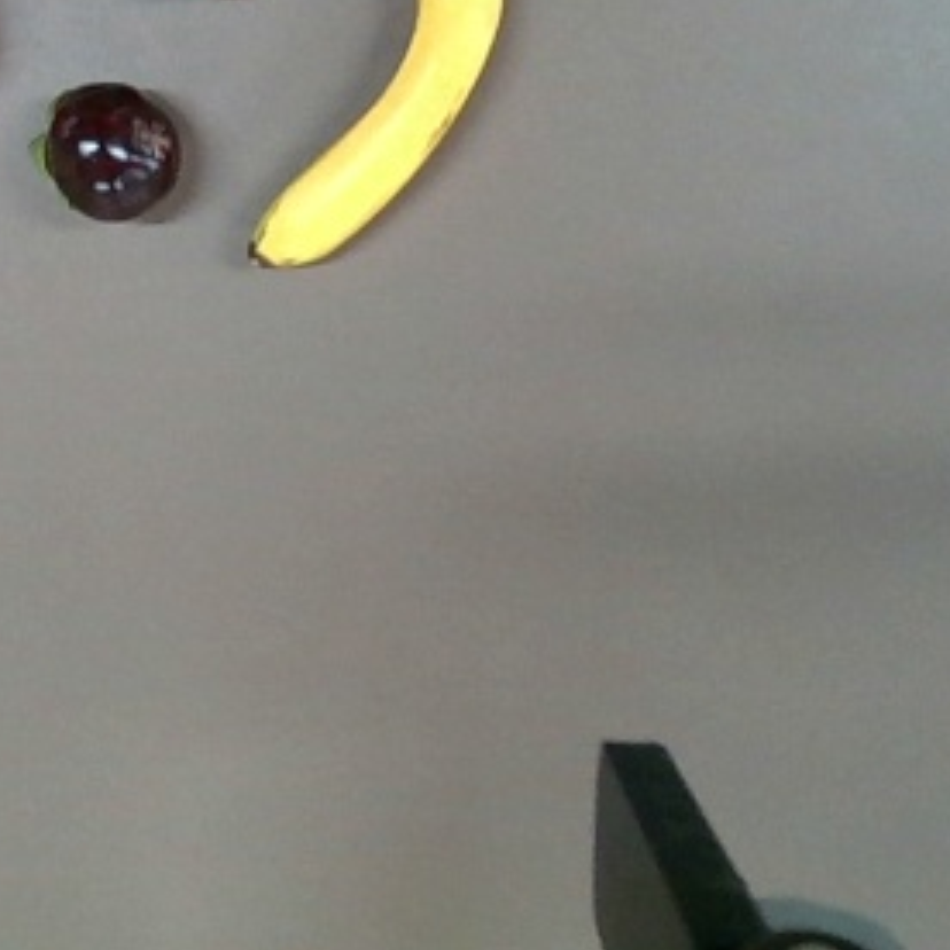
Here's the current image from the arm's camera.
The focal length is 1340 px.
If this photo were cropped to just its left half, would most of the dark plum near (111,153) survive the crop?
Answer: yes
Of the dark plum or the banana, which would a right-moving sweep hit last?
Answer: the banana
